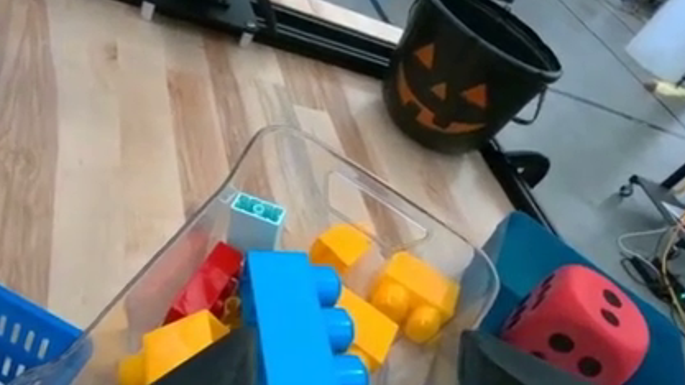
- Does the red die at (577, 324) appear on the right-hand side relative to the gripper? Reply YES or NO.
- YES
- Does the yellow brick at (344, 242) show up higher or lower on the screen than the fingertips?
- higher
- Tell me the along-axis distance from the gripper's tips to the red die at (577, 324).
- 252 mm
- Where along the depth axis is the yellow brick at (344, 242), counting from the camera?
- 404 mm
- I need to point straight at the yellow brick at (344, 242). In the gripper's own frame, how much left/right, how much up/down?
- right by 15 mm / down by 73 mm
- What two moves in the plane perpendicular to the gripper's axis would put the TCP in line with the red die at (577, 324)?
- right by 186 mm / down by 125 mm
